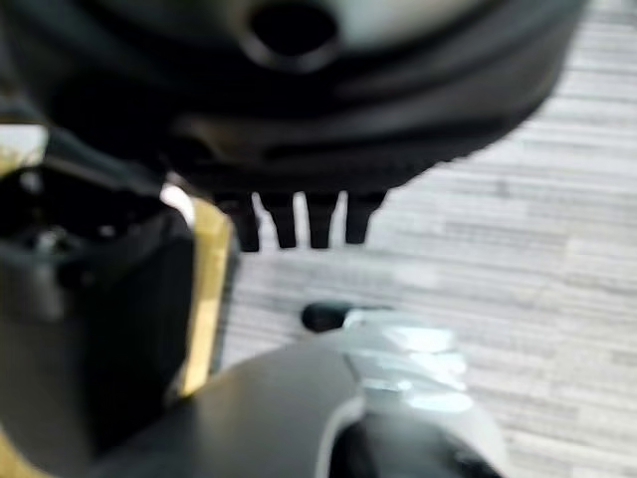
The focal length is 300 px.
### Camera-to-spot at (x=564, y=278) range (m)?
0.503

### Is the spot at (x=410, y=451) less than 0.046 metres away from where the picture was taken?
No

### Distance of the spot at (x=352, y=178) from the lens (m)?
0.069

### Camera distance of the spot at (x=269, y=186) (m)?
0.072

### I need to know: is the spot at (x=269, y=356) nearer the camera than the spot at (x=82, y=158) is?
No

